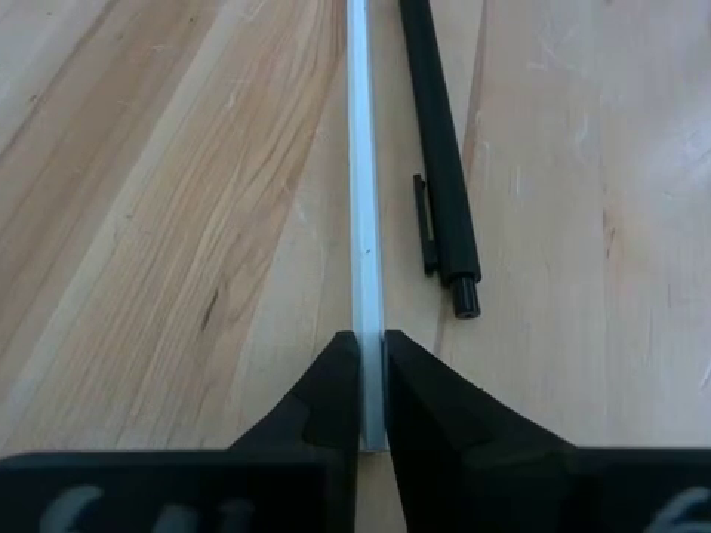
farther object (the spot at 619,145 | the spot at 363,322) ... spot at 619,145
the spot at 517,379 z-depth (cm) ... 11
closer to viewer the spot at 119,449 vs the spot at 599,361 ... spot at 119,449
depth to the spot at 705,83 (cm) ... 16
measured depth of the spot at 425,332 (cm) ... 11
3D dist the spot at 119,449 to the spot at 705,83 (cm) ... 20
